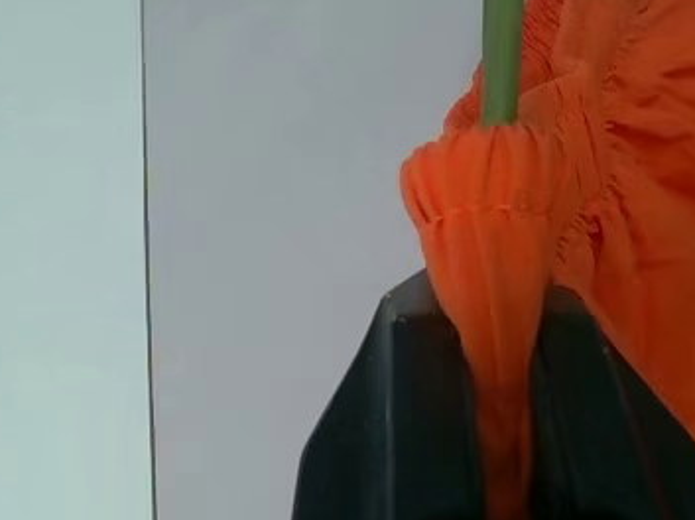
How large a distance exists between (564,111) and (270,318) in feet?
0.736

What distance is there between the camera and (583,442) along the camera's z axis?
0.205 ft

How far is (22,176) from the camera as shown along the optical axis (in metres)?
0.412

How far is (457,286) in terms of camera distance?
70 mm

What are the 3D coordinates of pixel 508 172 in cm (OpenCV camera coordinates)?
(1.5, -0.8, 7.2)

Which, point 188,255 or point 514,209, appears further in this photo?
point 188,255

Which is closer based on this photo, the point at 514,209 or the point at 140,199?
the point at 514,209

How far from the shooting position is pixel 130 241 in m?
0.367

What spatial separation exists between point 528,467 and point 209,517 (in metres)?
0.259

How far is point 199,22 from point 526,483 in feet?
1.226

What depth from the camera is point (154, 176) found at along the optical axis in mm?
376

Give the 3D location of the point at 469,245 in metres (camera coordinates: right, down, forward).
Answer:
(0.011, -0.001, 0.071)

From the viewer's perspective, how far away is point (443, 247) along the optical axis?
7.2 centimetres

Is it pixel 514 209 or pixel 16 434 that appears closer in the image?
pixel 514 209

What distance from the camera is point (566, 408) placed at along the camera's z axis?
6.4 centimetres

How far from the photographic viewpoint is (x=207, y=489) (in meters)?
0.308

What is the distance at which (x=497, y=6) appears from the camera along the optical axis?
0.078 metres

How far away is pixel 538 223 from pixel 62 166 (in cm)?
37.2

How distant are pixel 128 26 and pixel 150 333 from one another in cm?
17.8

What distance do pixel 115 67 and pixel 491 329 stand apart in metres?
0.386

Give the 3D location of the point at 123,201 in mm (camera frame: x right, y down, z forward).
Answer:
(-107, -28, 378)
